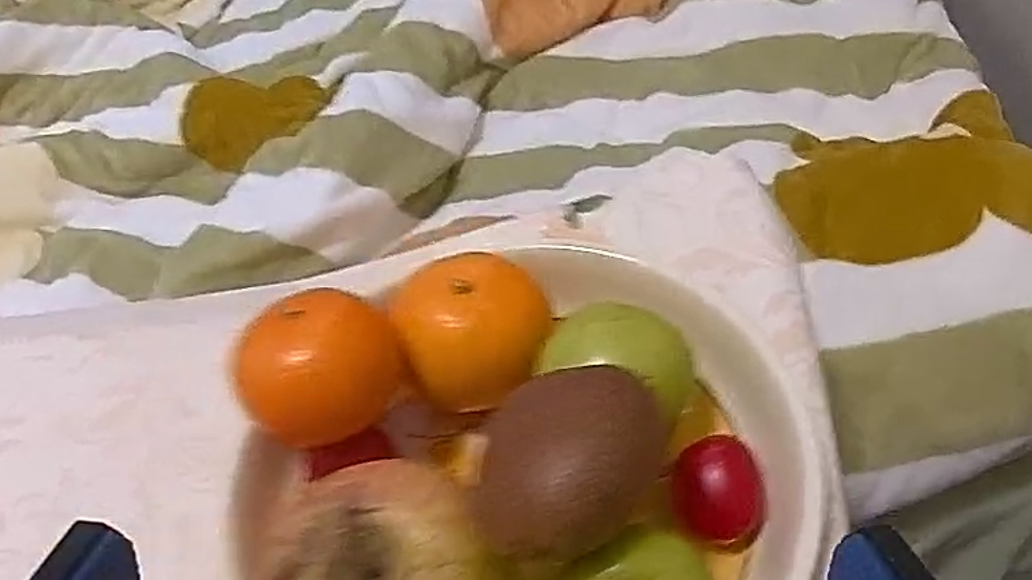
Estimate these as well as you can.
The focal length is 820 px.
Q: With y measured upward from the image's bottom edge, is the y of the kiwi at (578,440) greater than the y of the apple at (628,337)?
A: No.
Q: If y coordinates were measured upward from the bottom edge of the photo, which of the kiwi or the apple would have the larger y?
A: The apple.
